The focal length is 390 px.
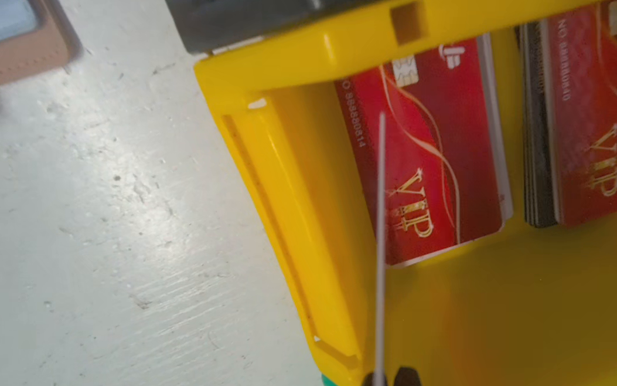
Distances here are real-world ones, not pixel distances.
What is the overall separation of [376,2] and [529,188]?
124 mm

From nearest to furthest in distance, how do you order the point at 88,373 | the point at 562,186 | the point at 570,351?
the point at 570,351 < the point at 562,186 < the point at 88,373

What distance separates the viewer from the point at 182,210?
6.96 inches

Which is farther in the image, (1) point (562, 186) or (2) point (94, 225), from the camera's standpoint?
(2) point (94, 225)

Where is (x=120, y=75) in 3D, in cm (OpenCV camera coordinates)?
(-6.9, -4.2, 15.6)

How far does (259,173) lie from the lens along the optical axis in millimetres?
124

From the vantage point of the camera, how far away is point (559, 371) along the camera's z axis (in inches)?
4.80

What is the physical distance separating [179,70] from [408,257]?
0.117 m

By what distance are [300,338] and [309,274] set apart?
0.080 m

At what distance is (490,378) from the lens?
0.128 metres

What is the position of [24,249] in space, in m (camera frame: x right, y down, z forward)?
(-0.116, 0.021, 0.181)

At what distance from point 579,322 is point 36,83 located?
8.33 inches

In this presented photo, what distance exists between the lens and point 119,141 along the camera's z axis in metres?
0.165

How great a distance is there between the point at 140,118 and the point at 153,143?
0.010 metres

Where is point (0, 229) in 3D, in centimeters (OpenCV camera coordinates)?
(-12.3, 1.3, 17.8)

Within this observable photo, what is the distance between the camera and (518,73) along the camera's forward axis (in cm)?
14.9

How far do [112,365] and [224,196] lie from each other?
0.099 m

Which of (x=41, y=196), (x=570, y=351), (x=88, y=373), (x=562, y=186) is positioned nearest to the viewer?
(x=570, y=351)

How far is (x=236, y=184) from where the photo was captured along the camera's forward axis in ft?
0.568

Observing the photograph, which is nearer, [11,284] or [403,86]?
[403,86]

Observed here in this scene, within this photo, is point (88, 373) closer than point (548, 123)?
No

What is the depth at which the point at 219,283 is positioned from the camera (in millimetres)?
190

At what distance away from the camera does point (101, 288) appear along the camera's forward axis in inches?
7.45
